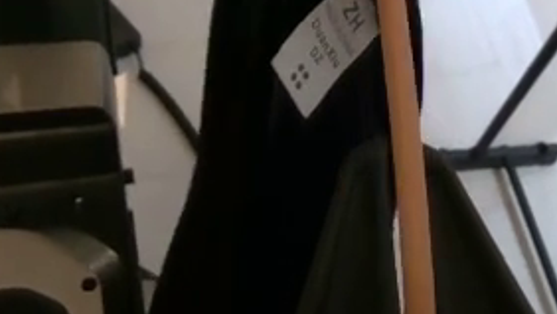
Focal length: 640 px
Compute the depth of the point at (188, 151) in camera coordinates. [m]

Roughly 1.20 m.

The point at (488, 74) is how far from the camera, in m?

It's about 1.46 m away.

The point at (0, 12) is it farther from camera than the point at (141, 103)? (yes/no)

No

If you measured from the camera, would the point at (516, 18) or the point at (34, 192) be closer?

The point at (34, 192) is the nearer one.

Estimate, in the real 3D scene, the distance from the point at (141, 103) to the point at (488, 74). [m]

I'd say 0.78 m.

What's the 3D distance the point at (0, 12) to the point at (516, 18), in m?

Straight line: 1.42 m.

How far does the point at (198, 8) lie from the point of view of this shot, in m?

Estimated at 1.39 m.

